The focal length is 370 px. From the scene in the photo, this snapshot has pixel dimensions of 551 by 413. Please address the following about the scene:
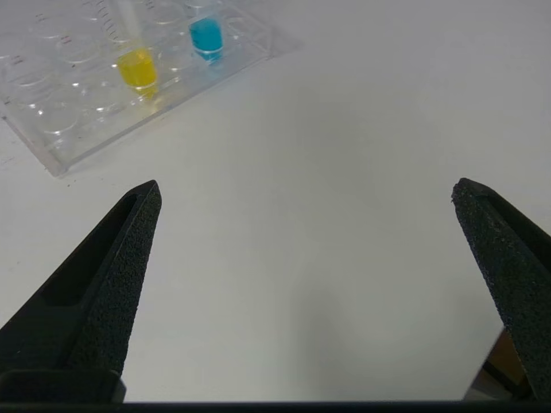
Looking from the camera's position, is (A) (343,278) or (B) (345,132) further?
(B) (345,132)

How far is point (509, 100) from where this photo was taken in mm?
404

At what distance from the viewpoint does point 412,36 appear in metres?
0.456

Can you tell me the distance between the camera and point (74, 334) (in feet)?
0.220

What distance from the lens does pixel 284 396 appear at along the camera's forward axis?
23.0 centimetres

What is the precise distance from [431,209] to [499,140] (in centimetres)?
12.6

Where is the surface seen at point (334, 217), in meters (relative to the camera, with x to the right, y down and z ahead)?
(0.049, 0.009, 0.304)

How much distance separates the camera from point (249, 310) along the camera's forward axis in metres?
0.256

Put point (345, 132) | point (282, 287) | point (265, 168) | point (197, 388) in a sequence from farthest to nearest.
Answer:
point (345, 132) → point (265, 168) → point (282, 287) → point (197, 388)

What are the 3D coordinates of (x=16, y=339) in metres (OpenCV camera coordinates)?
(-0.046, 0.024, 0.066)

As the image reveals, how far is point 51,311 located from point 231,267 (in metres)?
0.203

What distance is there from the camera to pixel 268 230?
292mm

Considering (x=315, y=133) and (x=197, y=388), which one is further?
(x=315, y=133)

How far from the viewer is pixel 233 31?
41.8 cm

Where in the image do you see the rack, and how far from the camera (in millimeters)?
(47, 121), 321 millimeters

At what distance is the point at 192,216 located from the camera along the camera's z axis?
291 millimetres

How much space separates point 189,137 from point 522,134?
13.21 inches

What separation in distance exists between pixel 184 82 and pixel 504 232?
336mm
